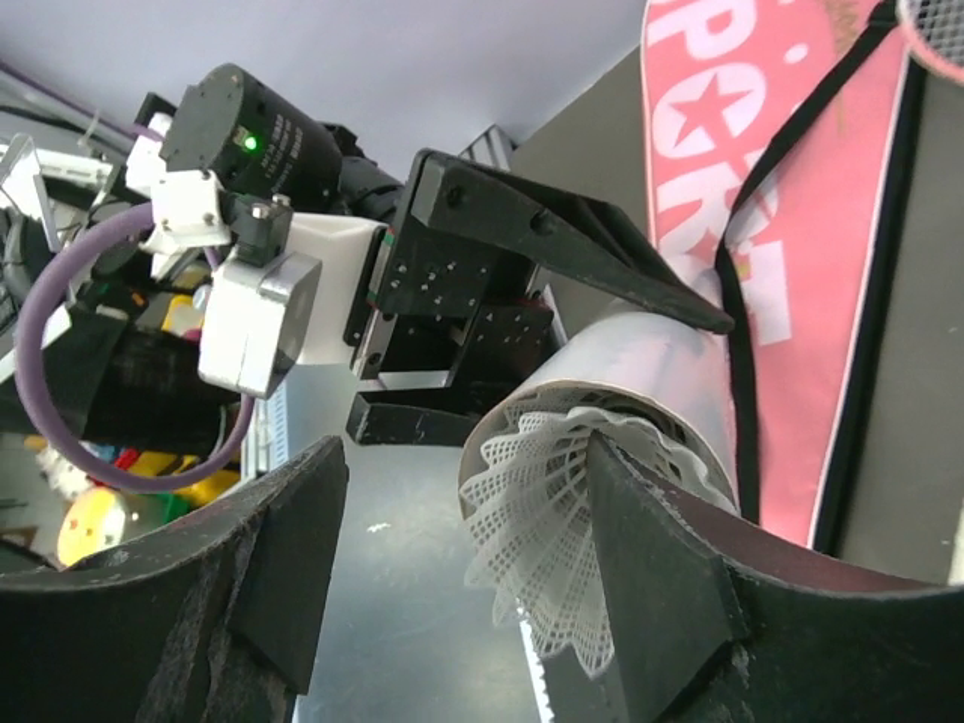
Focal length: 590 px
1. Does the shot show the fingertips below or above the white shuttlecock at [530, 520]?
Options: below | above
above
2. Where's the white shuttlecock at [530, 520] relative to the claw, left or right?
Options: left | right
right
